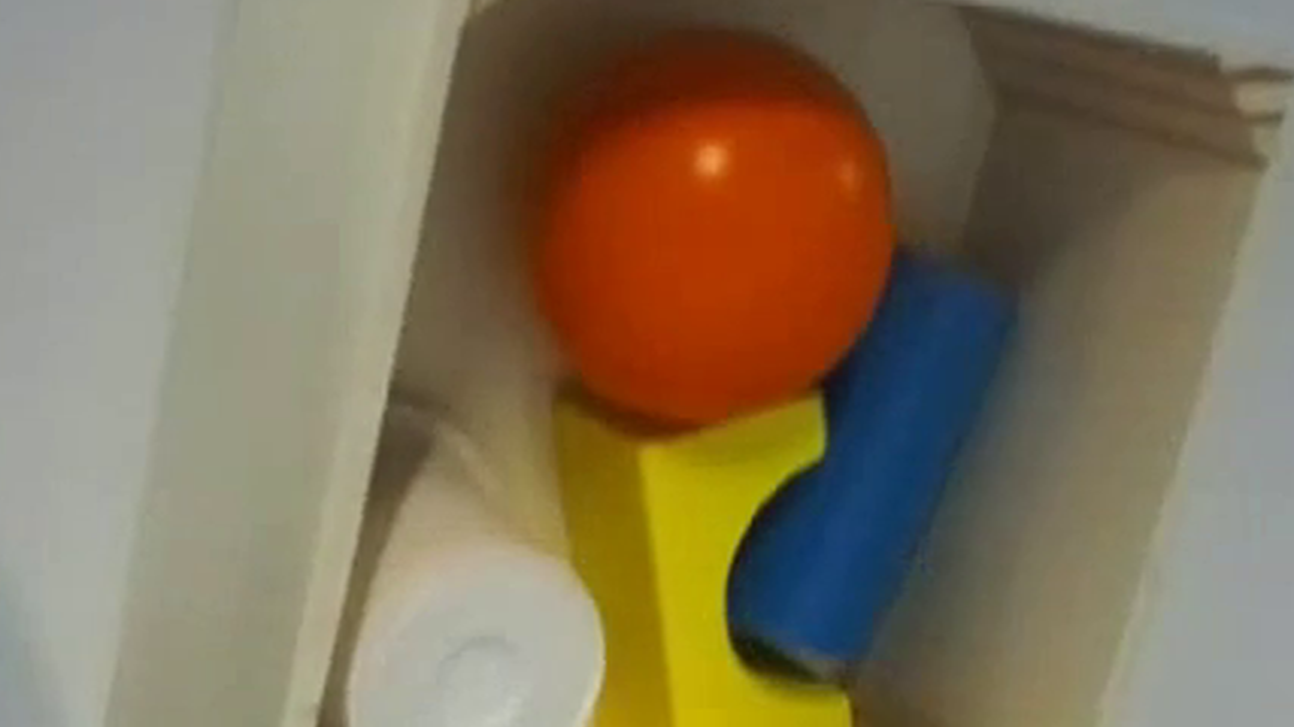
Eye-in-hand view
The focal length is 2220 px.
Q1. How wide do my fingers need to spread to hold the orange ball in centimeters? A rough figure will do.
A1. 5cm

